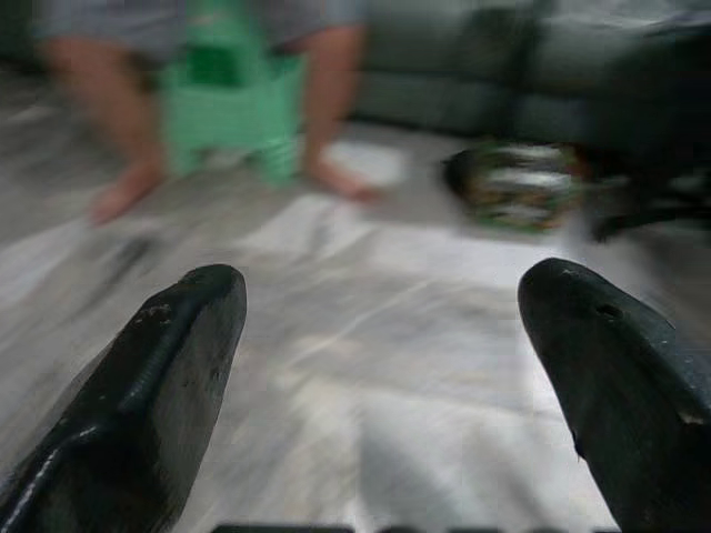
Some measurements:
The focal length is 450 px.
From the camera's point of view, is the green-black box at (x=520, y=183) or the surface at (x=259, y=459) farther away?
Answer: the green-black box at (x=520, y=183)
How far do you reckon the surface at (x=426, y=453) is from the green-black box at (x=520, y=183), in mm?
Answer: 629 millimeters
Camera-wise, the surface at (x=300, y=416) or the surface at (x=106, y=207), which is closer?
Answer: the surface at (x=300, y=416)
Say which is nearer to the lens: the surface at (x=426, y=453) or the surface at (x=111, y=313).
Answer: the surface at (x=426, y=453)
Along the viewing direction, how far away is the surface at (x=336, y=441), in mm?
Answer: 756 millimeters
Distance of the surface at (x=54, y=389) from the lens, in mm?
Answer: 799 millimeters
